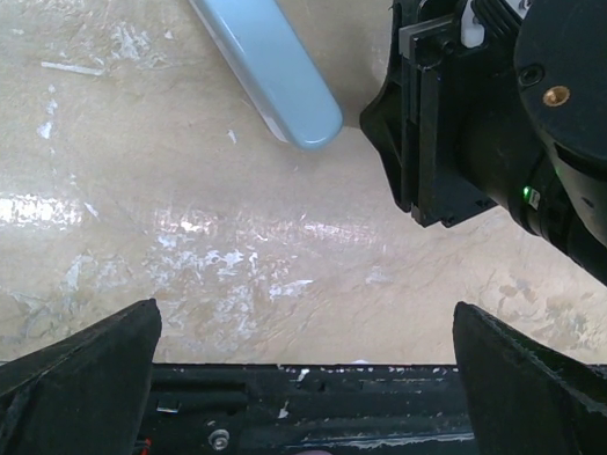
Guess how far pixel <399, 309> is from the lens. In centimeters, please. About 35.1 cm.
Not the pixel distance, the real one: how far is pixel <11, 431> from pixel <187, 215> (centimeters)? About 20.6 cm.
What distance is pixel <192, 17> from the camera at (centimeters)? About 24.9 cm.
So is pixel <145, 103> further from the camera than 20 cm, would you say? Yes.
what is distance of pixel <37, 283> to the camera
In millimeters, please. About 269 mm.
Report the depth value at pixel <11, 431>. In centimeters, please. About 8.0 cm.
